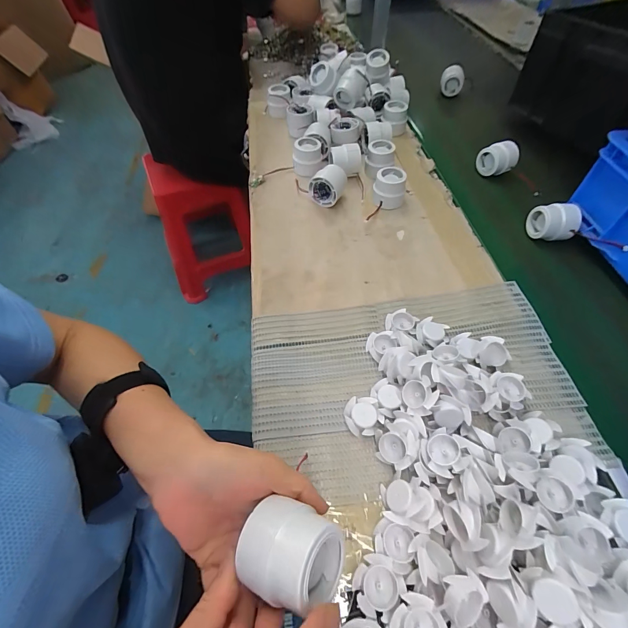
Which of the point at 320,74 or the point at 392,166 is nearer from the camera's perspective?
the point at 392,166

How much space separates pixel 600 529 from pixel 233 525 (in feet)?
0.958

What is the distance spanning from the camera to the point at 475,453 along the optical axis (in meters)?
0.299

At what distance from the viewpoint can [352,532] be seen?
0.291 meters

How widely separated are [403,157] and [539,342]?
0.446 m

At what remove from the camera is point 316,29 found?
3.072 ft

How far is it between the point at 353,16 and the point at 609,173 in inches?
56.62

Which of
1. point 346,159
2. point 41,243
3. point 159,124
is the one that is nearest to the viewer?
point 346,159

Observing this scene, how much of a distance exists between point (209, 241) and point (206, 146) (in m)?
0.782

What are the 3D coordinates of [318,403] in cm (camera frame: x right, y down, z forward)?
(0.5, 9.9, 35.8)

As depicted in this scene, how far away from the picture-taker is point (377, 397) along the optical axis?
35.0cm

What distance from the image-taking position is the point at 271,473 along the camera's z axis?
0.726ft

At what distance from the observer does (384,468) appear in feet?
1.055

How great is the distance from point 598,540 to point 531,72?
820mm

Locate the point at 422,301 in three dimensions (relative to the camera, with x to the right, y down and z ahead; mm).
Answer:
(147, -17, 440)

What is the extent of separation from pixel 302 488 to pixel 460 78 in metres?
0.947

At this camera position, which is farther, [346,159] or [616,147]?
[346,159]

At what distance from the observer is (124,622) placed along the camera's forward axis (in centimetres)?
29.7

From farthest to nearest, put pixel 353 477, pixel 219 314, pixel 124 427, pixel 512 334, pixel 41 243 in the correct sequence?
1. pixel 41 243
2. pixel 219 314
3. pixel 512 334
4. pixel 353 477
5. pixel 124 427

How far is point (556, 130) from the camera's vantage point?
66.2 centimetres

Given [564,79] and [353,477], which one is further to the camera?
[564,79]

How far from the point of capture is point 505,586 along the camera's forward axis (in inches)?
9.20

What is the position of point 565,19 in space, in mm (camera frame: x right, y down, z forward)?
(466, -545, 601)
